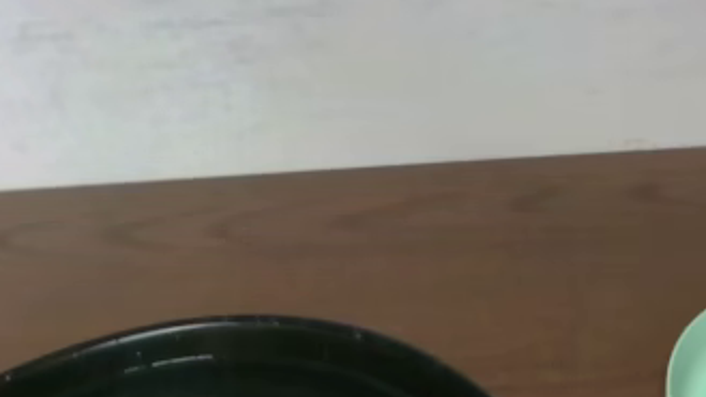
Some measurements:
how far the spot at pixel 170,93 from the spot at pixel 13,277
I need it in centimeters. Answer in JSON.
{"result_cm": 20.2}
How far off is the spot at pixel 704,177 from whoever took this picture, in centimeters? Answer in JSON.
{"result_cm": 51.3}
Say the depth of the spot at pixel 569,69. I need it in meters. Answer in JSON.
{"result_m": 0.556}
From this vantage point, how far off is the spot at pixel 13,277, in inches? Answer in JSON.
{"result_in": 21.2}
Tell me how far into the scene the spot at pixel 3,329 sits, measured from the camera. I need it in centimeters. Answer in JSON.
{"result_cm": 47.2}
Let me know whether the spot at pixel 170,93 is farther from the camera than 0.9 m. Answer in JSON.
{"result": false}
